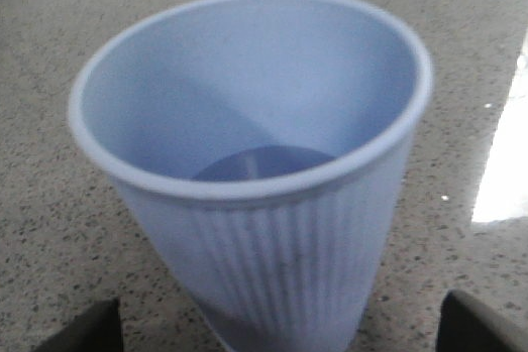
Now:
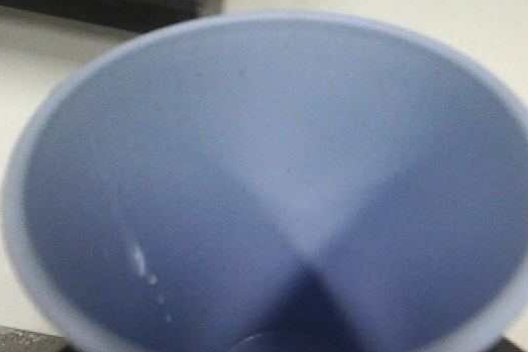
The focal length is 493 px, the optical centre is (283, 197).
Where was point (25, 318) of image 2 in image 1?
out of view
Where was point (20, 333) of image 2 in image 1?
out of view
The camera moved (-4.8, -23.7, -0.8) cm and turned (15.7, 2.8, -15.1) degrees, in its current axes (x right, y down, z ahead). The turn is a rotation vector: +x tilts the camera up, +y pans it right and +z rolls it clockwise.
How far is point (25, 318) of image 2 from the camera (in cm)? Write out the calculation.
In image 1: out of view, so can't triangulate
Estimated depth ≈ 45.5 cm
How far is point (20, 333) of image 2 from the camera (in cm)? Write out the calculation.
In image 1: out of view, so can't triangulate
Estimated depth ≈ 44.7 cm
